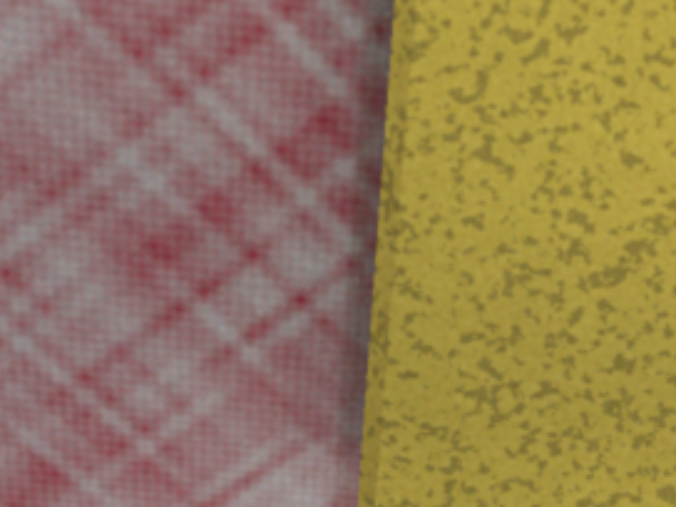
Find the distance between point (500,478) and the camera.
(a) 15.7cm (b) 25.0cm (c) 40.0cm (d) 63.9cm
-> (a)
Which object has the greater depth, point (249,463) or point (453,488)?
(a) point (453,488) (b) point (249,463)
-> (b)
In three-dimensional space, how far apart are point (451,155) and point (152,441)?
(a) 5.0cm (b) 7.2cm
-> (b)
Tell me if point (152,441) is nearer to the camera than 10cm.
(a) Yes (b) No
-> (b)
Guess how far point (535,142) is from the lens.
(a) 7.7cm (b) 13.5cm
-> (b)
